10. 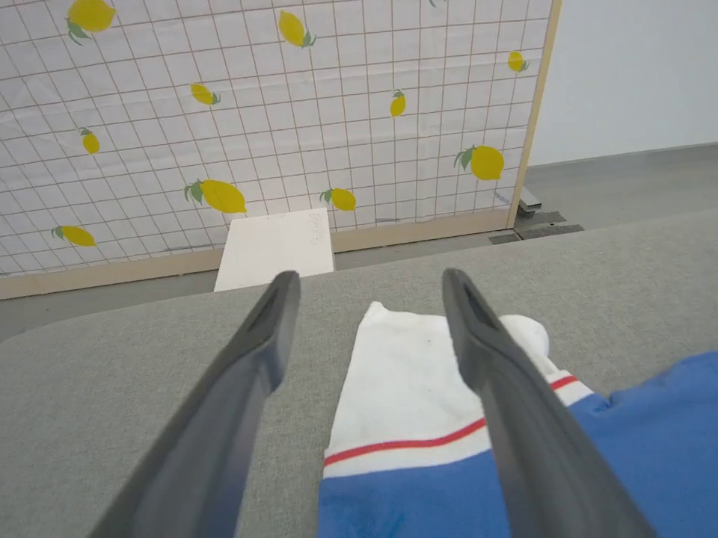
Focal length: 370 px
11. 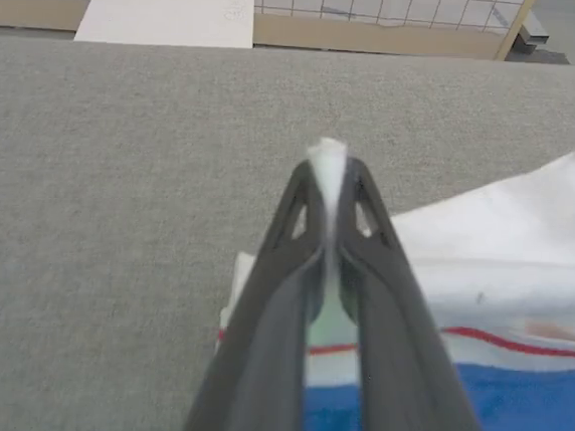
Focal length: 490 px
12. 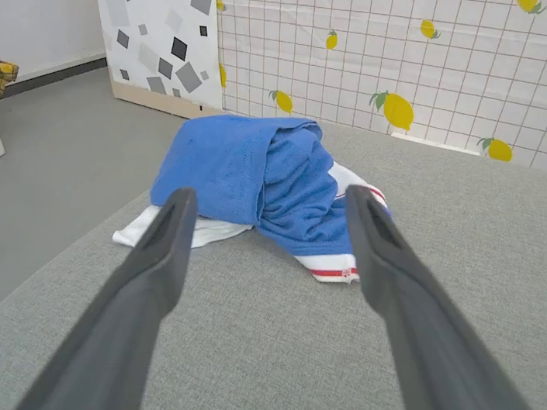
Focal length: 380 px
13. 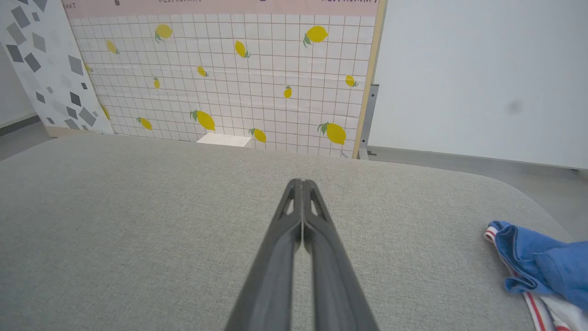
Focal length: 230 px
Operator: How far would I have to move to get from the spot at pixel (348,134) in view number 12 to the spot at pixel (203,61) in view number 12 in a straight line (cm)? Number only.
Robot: 83.2
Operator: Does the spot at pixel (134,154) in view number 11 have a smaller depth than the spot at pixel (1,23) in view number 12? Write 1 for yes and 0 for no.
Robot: 1
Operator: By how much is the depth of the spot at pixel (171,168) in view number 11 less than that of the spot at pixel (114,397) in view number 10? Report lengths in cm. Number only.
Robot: 4.0
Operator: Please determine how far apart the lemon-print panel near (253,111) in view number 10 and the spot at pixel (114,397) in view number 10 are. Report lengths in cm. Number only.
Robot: 56.8
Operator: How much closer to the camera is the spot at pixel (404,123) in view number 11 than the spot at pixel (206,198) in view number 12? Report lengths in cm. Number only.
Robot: 4.6
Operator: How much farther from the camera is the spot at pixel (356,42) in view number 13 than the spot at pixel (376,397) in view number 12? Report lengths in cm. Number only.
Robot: 52.1
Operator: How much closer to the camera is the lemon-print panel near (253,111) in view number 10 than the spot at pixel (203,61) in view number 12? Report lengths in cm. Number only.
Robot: 52.3
